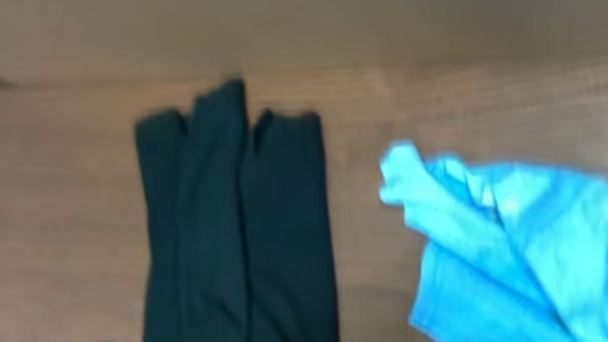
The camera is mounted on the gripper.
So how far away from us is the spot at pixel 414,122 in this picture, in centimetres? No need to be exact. Around 36 centimetres.
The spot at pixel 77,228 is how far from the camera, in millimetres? 483 millimetres or so.
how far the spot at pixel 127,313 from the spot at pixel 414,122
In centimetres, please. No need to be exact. Roughly 28 centimetres in a straight line.
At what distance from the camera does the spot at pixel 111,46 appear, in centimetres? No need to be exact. 42 centimetres, roughly.
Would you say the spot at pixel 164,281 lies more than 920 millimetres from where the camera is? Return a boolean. False
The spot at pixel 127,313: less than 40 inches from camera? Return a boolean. True
